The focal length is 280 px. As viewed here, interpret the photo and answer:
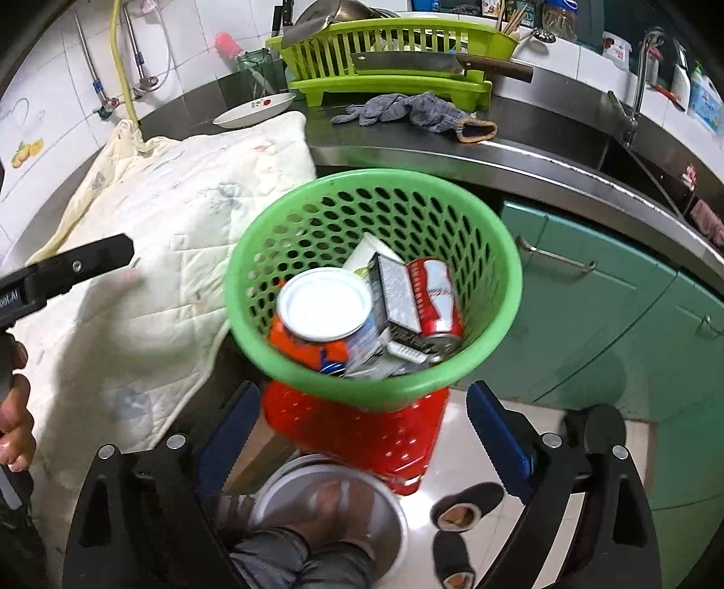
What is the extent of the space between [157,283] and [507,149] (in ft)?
1.440

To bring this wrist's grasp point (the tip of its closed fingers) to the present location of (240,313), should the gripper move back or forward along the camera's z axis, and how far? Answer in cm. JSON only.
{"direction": "forward", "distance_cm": 8.1}

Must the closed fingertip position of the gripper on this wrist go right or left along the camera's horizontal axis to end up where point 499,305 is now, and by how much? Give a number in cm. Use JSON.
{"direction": "right", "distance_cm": 10.8}

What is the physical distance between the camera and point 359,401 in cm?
16.6

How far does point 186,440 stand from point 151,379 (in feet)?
0.686

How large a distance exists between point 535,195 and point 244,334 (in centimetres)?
33.7

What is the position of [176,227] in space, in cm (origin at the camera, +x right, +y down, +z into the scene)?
(-19.6, -8.6, 24.2)

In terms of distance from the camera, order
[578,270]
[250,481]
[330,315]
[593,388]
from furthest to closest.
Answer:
[250,481]
[593,388]
[578,270]
[330,315]

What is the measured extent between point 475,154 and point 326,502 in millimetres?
859

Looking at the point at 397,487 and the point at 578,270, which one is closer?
the point at 578,270

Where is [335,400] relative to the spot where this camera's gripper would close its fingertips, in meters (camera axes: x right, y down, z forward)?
(-0.017, 0.021, 0.039)

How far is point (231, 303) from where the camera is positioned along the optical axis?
21.6 centimetres

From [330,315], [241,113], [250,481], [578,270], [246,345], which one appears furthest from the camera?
[250,481]

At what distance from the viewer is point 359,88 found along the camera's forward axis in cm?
40.2

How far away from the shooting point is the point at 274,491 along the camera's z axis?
499 mm

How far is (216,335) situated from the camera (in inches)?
11.30

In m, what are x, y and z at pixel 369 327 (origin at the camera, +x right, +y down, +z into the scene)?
(0.008, 0.018, 0.260)

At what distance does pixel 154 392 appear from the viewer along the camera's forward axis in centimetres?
21.4

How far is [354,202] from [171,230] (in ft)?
0.726

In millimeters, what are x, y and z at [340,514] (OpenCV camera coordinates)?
(-56, 580, 626)

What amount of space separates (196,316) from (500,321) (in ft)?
0.953

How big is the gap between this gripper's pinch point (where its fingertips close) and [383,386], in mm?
41

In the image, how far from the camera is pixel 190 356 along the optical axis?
24.7 centimetres

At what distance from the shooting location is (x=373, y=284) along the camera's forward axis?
28.4 cm

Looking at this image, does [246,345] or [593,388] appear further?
[593,388]

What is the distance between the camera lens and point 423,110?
290 mm

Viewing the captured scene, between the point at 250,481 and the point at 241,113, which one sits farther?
the point at 250,481
